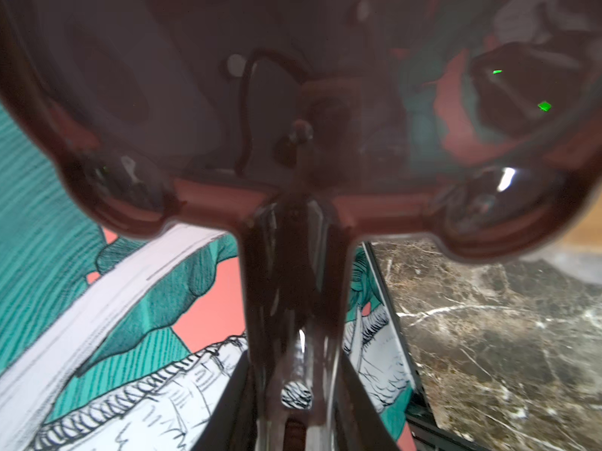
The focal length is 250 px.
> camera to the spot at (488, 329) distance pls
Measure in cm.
34.2 cm
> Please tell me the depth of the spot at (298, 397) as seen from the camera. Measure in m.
0.071 m
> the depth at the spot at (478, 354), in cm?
36.3 cm
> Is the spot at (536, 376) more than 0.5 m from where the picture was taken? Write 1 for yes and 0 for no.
0
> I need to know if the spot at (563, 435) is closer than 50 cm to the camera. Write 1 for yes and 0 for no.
1
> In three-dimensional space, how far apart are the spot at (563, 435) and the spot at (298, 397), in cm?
43.5 cm
